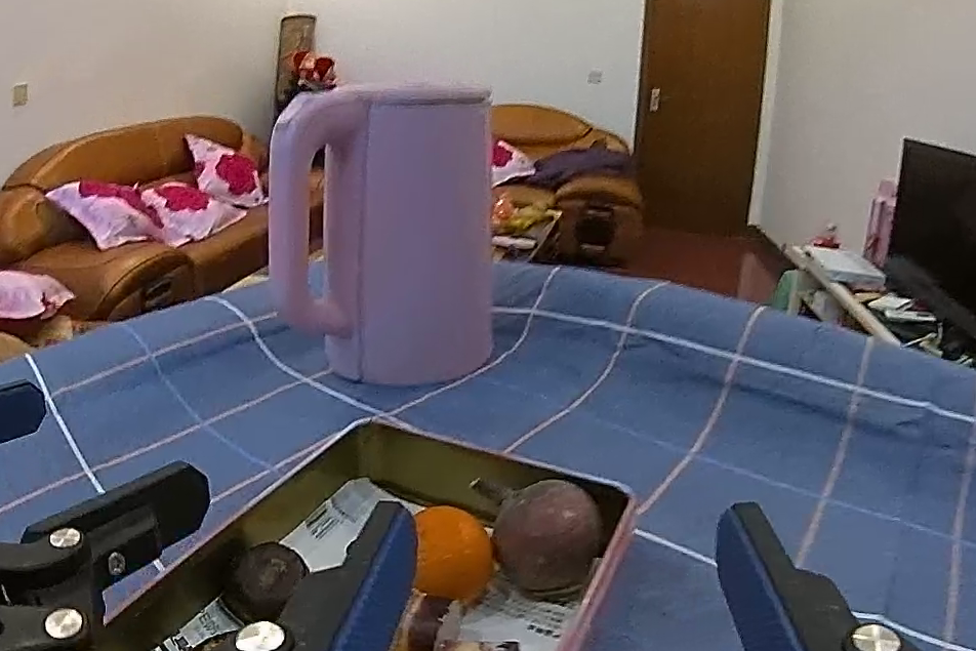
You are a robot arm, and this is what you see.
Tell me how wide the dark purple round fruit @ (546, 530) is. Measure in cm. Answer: Approx. 4.6 cm.
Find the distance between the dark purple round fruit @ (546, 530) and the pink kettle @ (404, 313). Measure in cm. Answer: Approx. 23.7 cm.
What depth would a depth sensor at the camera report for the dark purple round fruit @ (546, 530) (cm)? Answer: Approx. 25.4 cm.
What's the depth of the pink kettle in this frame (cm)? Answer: Approx. 44.0 cm.
